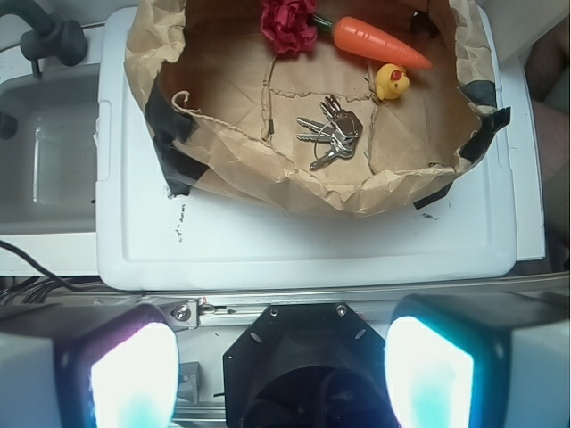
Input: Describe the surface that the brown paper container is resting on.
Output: It is resting on a smooth white plastic surface beside a grey sink.
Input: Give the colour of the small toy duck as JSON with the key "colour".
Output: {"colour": "yellow"}
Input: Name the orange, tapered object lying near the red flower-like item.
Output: a toy carrot
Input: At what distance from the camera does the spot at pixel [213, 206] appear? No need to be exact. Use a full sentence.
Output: From where the picture was taken, the spot at pixel [213, 206] is about 28 cm away.
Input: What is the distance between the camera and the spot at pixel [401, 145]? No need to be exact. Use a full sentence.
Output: The range from the camera to the spot at pixel [401, 145] is 28 cm.
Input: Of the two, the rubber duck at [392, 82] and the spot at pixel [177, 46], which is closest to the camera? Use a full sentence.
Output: Between the rubber duck at [392, 82] and the spot at pixel [177, 46], the one more in the foreground is the spot at pixel [177, 46].
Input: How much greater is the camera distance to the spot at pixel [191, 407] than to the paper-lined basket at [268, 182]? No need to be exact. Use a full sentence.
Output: The spot at pixel [191, 407] sits deeper in the scene than the paper-lined basket at [268, 182], by 10 cm.
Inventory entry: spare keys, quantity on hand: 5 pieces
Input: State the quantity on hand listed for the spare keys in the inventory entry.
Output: 5 pieces
